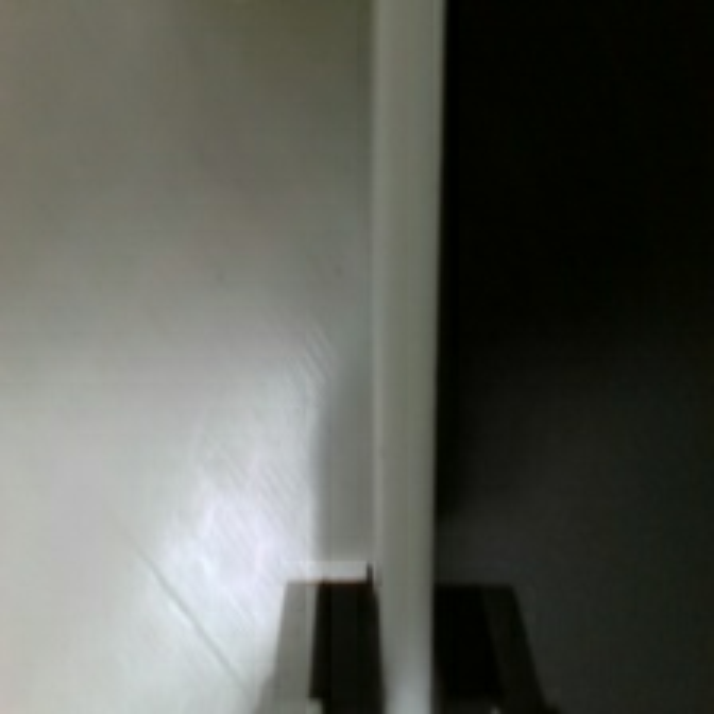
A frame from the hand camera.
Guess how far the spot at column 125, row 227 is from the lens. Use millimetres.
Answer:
roughly 98 millimetres
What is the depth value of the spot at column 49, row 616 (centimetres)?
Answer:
roughly 11.3 centimetres
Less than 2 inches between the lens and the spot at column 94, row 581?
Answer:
nope
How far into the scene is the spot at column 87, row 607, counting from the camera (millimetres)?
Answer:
roughly 112 millimetres
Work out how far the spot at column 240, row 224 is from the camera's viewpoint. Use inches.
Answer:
roughly 3.8 inches
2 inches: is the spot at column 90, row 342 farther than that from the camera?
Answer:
yep
